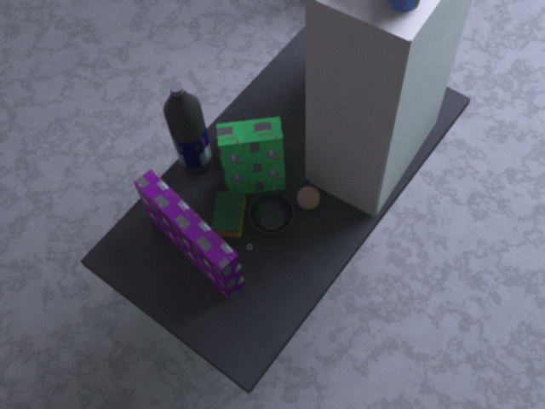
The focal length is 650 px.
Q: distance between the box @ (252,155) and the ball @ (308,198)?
Roughly 0.6 ft.

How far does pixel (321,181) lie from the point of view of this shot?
Approximately 5.3 ft.

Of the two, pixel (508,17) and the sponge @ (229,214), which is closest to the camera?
The sponge @ (229,214) is in front.

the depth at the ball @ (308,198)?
I'd estimate 5.2 ft.

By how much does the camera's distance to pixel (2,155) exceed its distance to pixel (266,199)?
Just about 3.1 ft.

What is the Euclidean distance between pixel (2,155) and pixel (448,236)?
I get 5.7 ft.

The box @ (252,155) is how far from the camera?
It's roughly 4.9 ft from the lens.

